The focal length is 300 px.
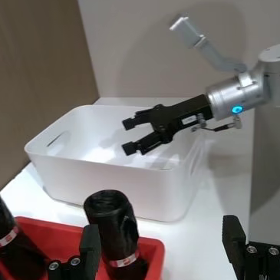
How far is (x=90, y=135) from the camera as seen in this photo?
69.2 centimetres

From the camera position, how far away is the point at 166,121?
46.1cm

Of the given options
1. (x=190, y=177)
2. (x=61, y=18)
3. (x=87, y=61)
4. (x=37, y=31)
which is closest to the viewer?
(x=190, y=177)

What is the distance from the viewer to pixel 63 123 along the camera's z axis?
0.631 metres

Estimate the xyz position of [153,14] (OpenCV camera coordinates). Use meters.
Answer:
(0.036, -0.344, 0.820)

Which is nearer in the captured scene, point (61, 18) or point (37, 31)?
point (37, 31)

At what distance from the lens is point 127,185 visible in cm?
47.0

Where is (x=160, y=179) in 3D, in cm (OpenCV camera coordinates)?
(3.0, 5.6, 43.6)

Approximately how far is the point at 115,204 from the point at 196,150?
0.815 feet

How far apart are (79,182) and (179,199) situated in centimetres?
16.9

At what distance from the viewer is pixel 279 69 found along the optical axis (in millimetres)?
410

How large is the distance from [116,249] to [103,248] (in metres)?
0.016

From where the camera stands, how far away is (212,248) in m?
0.441

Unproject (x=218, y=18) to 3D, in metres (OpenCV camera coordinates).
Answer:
(0.205, -0.319, 0.773)

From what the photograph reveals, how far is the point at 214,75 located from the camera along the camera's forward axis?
2.805 feet

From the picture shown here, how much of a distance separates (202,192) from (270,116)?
479 mm

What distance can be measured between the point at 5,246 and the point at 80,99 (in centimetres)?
58.3

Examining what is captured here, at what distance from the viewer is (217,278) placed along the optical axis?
39.8cm

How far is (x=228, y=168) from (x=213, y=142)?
10.0 cm

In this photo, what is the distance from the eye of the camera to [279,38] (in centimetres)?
75.6

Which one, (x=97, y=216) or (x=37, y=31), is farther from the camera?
(x=37, y=31)

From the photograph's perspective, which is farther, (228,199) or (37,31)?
(37,31)

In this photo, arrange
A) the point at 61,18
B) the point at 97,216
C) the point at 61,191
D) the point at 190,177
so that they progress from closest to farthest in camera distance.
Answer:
the point at 97,216 < the point at 190,177 < the point at 61,191 < the point at 61,18
